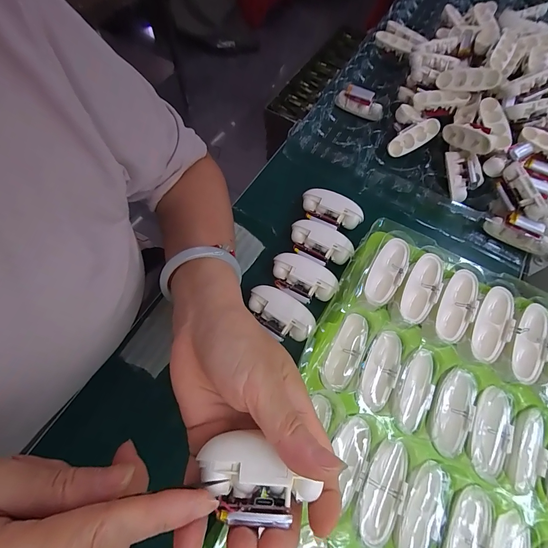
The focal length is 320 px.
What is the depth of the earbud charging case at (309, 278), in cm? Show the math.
Endpoints: (273, 259), (333, 294)
Real size ≈ 6.5 cm
Apparent size = √((333 − 273)² + (294 − 259)²) = 69 px
Depth = focal length × real size ÷ apparent size = 320 × 6.5 ÷ 69 = 30.1 cm
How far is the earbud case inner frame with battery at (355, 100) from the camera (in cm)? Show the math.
Endpoints: (335, 97), (382, 115)
Real size ≈ 6.5 cm
Apparent size = √((382 − 335)² + (115 − 97)²) = 50 px
Depth = focal length × real size ÷ apparent size = 320 × 6.5 ÷ 50 = 41.6 cm
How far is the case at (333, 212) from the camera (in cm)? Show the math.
Endpoints: (302, 196), (363, 220)
Real size ≈ 6.9 cm
Apparent size = √((363 − 302)² + (220 − 196)²) = 66 px
Depth = focal length × real size ÷ apparent size = 320 × 6.9 ÷ 66 = 33.5 cm
